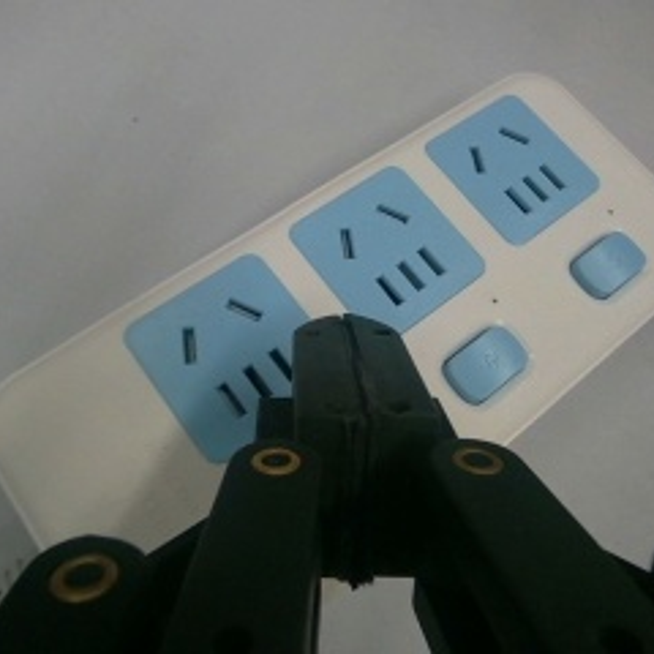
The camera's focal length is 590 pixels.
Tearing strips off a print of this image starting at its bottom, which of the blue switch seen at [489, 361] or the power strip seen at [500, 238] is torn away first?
the blue switch
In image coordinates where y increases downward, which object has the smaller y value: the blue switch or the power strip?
the power strip
